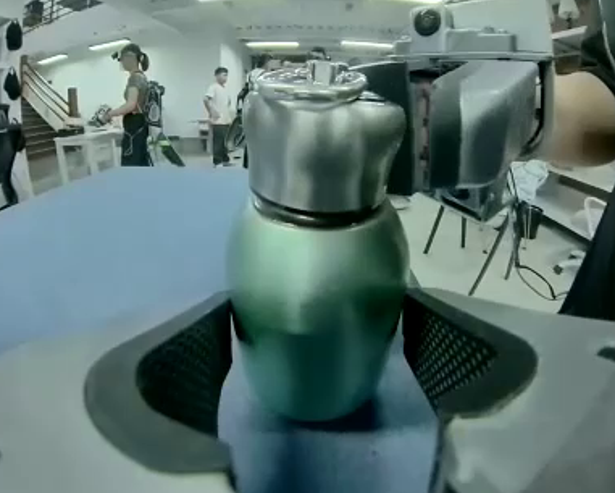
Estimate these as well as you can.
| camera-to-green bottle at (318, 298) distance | 0.085 m |
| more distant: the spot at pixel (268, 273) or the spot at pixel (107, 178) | the spot at pixel (107, 178) |
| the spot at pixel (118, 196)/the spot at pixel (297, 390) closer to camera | the spot at pixel (297, 390) |
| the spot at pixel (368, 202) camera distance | 0.078 m |
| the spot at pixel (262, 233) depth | 0.083 m |
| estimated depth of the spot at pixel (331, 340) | 0.093 m |
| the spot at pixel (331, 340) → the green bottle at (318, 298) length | 0.020 m |
